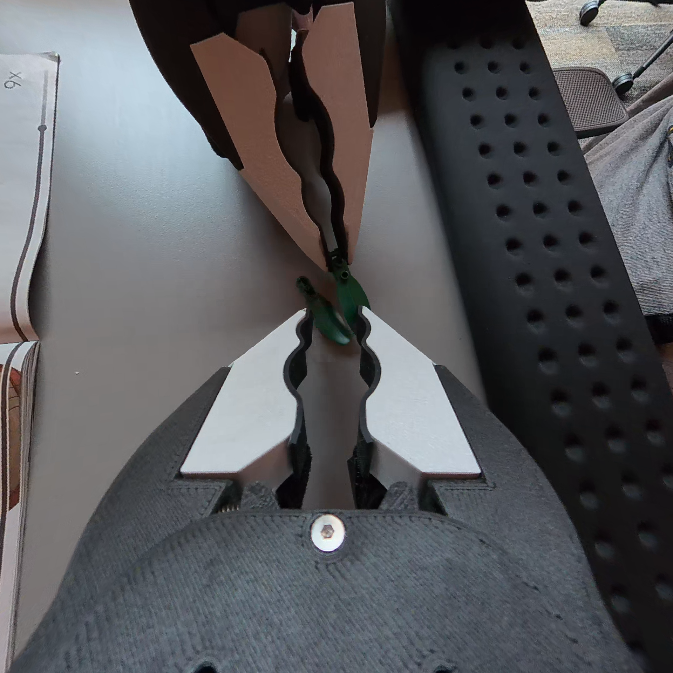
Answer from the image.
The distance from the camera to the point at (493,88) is 18.4 centimeters.
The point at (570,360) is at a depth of 15.0 centimeters.
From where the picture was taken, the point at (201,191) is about 17.6 centimeters away.
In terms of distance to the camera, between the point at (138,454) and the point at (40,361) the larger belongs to the point at (40,361).
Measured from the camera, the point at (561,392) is 14.6 centimeters away.
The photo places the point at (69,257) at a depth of 16.1 centimeters.
